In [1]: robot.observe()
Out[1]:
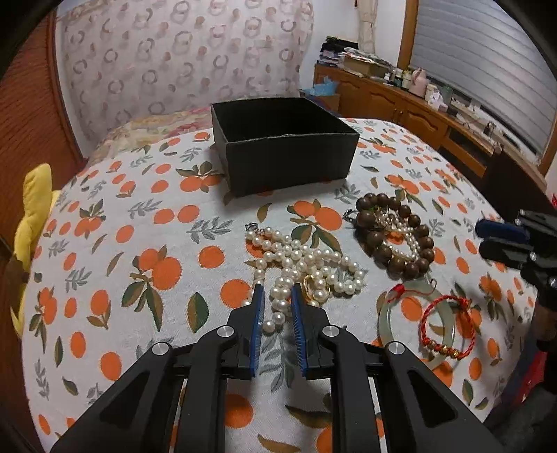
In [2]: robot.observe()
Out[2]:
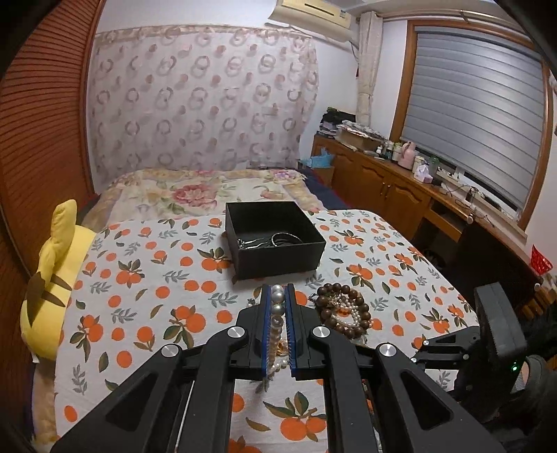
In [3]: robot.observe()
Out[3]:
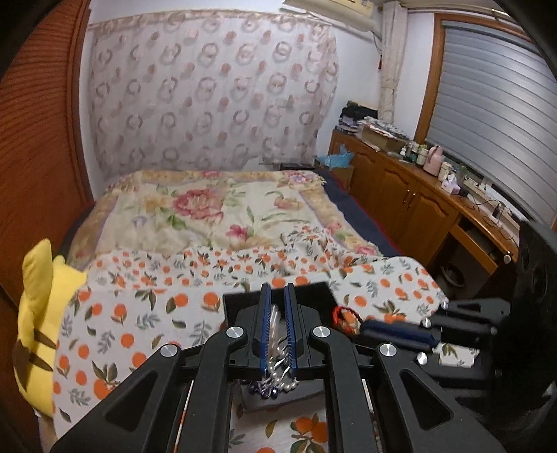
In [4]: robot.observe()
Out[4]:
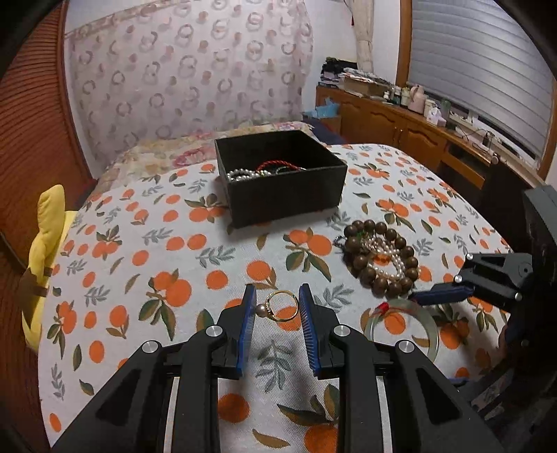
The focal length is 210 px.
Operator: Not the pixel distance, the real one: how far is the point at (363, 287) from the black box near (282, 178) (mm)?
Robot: 126
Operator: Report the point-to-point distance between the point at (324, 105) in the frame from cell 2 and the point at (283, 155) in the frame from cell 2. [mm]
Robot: 774
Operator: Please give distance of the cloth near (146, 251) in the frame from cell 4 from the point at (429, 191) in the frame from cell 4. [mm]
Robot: 435
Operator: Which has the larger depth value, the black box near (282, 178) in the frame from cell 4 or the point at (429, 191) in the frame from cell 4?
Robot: point at (429, 191) in the frame from cell 4
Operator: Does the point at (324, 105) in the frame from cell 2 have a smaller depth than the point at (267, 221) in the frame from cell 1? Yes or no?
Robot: no
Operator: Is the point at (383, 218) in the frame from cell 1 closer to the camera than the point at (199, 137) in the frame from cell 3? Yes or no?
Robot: yes
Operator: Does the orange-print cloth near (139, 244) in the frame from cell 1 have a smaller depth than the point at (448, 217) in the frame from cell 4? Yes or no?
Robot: yes
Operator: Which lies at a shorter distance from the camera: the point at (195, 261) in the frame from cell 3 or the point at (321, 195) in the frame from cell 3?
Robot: point at (195, 261) in the frame from cell 3
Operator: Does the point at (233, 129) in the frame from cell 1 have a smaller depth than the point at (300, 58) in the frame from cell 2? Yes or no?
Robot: yes
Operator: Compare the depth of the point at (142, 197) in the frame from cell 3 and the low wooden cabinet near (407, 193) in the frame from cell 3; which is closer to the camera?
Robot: point at (142, 197) in the frame from cell 3
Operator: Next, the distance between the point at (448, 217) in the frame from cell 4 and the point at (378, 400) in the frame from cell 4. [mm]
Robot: 329
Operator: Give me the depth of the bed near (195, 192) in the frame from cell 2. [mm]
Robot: 1137
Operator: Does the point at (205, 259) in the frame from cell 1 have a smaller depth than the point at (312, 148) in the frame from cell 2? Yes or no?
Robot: yes
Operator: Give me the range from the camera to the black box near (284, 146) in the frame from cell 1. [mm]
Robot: 168
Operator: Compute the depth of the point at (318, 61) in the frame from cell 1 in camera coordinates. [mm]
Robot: 1669
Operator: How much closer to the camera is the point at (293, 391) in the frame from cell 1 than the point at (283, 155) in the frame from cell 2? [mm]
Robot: 2136
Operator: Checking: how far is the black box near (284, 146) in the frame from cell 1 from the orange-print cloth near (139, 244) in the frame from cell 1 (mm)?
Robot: 148
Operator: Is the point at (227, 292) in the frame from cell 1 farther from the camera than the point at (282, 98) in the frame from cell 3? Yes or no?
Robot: no
